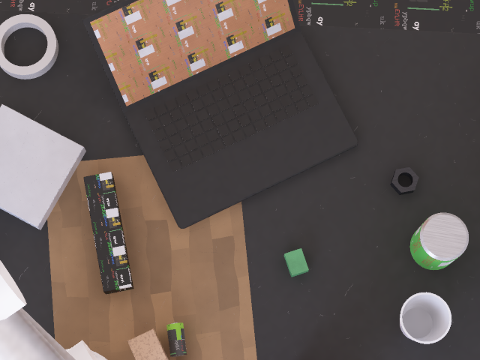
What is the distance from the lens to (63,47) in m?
1.926

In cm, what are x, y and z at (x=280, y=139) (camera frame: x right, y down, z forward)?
(6.5, -6.5, 188.1)

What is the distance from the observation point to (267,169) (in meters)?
1.871

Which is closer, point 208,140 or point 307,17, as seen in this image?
point 208,140

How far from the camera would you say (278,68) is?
6.252ft

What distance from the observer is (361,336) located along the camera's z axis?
1827 millimetres

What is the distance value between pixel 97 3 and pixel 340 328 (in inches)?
43.65

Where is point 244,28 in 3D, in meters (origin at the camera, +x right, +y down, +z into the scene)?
(0.007, -0.244, 1.874)

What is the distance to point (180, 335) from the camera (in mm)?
1802

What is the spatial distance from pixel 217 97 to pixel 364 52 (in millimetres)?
256

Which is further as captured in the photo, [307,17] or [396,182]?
[307,17]

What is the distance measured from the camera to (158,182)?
6.119ft

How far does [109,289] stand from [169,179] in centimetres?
20.2

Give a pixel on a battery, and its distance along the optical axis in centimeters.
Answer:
[176,340], 179.8 centimeters

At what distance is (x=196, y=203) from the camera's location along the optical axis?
6.097 ft

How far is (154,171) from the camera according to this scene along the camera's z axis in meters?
1.869

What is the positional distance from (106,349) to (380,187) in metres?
0.507

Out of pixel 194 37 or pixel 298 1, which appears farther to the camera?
pixel 298 1
